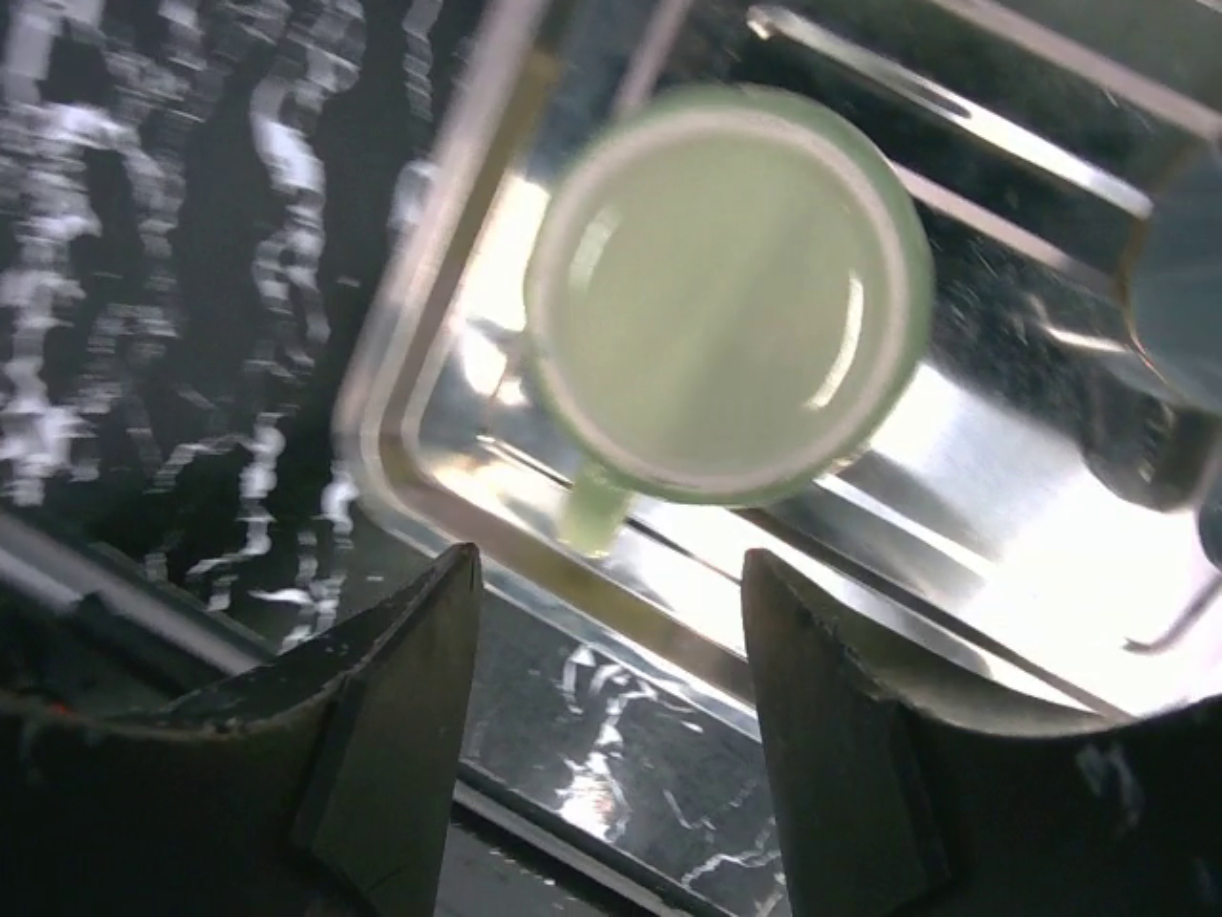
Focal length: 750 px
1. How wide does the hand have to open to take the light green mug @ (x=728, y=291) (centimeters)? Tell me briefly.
The span of the light green mug @ (x=728, y=291) from edge to edge is 7.7cm.
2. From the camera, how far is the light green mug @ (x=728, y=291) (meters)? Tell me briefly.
The light green mug @ (x=728, y=291) appears at a camera distance of 0.141m.
